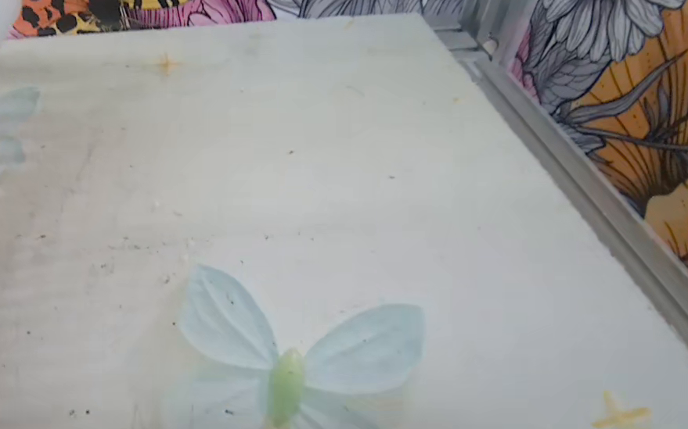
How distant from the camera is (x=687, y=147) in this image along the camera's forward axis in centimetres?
35.6

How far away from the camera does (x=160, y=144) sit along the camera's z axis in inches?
11.42

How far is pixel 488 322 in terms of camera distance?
243 millimetres

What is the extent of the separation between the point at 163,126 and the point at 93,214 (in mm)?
78

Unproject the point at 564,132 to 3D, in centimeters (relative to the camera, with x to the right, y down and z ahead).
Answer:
(15.2, -5.4, 44.2)

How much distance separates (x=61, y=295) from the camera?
206 mm

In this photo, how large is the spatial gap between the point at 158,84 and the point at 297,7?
0.521 feet

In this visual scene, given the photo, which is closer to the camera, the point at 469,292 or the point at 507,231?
the point at 469,292

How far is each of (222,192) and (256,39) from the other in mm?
161

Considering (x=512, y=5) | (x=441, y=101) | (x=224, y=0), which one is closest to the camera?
(x=441, y=101)

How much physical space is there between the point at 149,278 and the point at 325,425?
0.315 ft

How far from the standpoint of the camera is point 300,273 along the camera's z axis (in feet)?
0.793

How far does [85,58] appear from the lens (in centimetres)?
34.1

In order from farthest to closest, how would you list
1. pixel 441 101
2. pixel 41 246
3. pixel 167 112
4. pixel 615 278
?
pixel 441 101 → pixel 167 112 → pixel 615 278 → pixel 41 246

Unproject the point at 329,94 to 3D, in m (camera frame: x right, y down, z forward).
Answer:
(-0.013, -0.071, 0.350)

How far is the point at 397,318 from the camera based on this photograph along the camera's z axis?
0.235 m

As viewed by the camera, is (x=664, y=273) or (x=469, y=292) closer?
(x=469, y=292)

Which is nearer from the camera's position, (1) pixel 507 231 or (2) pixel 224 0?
(1) pixel 507 231

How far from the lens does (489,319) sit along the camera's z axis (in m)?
0.244

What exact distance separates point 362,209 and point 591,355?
4.38 inches

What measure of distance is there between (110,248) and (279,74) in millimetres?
176

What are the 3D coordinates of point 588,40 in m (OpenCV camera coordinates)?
(0.156, -0.109, 0.417)

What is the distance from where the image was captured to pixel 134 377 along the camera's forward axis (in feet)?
0.619
